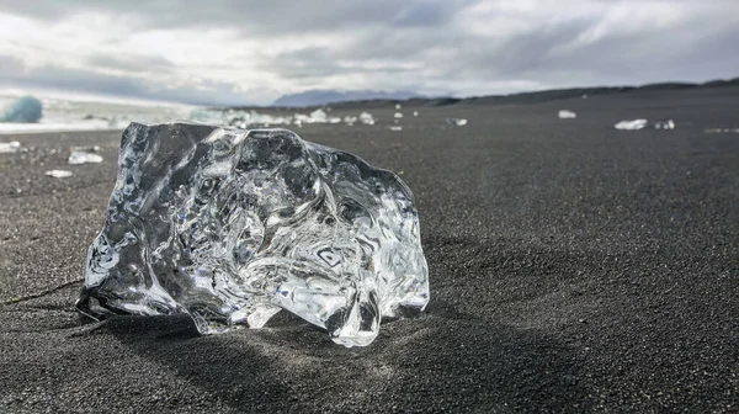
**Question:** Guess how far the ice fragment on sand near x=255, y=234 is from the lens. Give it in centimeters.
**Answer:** It's 87.0 cm away.

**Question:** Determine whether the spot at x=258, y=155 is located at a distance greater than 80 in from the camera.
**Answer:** nope

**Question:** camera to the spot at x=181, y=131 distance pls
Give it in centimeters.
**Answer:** 92.5 cm.

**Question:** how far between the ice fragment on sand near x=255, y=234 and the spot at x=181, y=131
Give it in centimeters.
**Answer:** About 16.9 cm apart.

